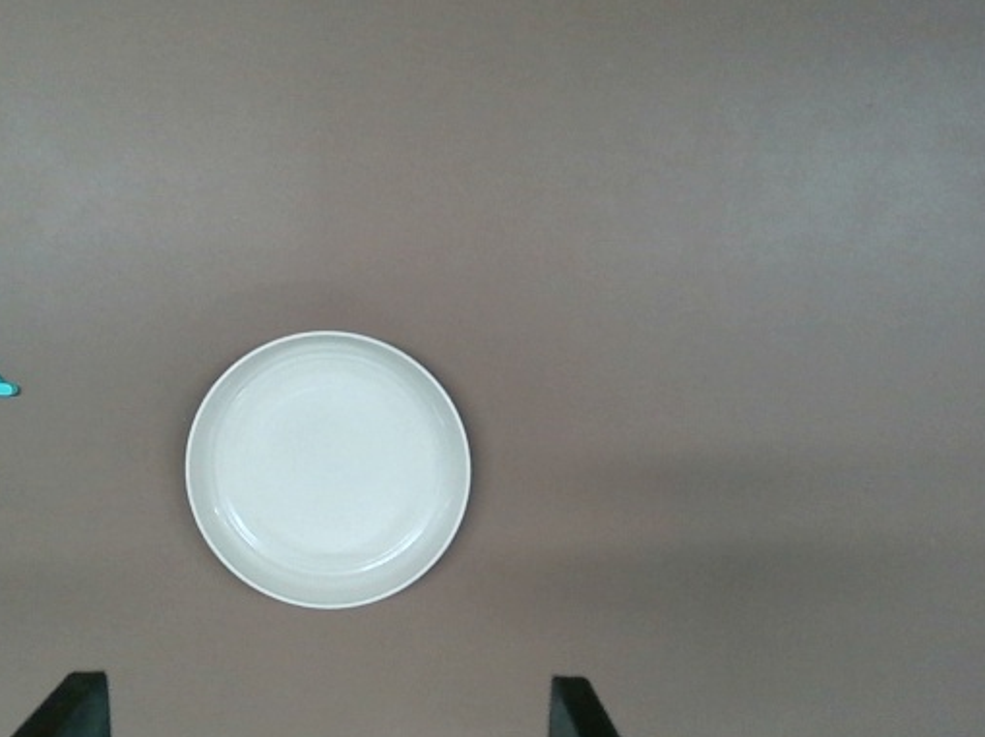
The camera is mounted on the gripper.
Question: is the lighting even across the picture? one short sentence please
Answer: no, there are soft brighter patches and some darker shadowy bands.

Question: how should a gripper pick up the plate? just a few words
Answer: gently, by the rim

Question: By how much should the gripper move forward to bring its tips level with the beige plate at (x=328, y=469) in cm? Leave out the unit.
Answer: 37.8

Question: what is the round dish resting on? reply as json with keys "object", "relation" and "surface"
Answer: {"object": "plate", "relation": "on", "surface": "plain brownish-grey surface"}

